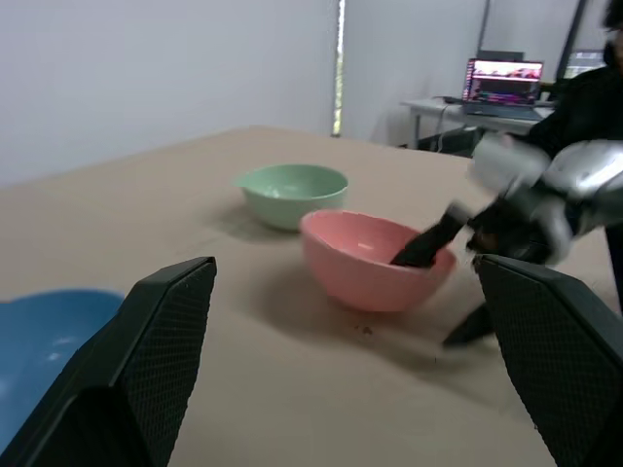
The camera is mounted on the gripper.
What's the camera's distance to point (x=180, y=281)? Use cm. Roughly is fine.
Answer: 8
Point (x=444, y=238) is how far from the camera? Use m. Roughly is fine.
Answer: 0.30
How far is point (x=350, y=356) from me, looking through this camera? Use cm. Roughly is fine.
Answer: 28
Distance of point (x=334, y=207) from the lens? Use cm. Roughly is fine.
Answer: 45
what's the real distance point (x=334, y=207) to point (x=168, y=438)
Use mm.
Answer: 388
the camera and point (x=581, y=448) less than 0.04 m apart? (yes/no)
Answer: No
